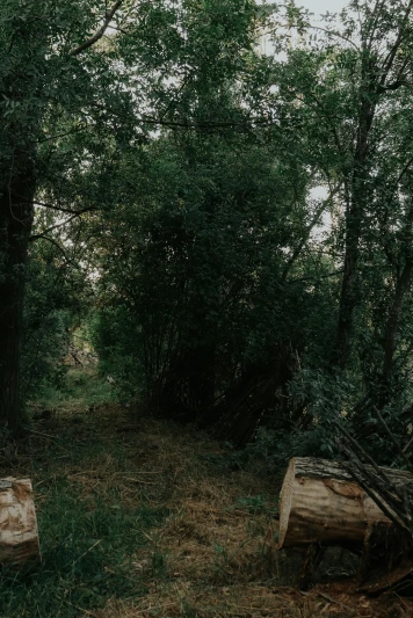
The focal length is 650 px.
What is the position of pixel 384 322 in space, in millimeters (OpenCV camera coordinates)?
(2407, 176, 8955)

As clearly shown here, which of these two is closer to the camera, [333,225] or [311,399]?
[311,399]

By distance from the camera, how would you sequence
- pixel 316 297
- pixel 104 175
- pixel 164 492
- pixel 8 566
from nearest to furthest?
pixel 8 566 < pixel 164 492 < pixel 104 175 < pixel 316 297

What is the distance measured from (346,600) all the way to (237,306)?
221 inches

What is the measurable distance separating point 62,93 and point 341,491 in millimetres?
3821

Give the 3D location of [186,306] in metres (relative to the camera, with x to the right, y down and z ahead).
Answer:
(-0.30, -0.04, 9.53)

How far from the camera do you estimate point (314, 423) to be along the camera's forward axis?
752 cm

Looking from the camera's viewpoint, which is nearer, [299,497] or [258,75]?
[299,497]

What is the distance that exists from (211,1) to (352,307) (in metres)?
4.31

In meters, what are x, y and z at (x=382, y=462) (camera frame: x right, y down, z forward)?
(1.57, 1.36, 6.02)

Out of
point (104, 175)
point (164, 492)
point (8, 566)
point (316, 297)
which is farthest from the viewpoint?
point (316, 297)

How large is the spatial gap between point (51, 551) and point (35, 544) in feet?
0.89

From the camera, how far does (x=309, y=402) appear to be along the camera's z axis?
766 cm

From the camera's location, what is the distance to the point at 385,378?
26.5 ft

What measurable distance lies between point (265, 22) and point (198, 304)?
3.98m

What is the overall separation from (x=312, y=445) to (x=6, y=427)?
3.71 meters

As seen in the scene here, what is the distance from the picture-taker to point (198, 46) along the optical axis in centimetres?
648

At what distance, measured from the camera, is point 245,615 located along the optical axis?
3.84 m

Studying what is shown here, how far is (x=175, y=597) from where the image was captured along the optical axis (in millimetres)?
3984

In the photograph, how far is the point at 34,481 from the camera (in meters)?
6.33

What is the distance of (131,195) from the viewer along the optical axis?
8571 millimetres

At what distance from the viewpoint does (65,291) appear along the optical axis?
8969 mm
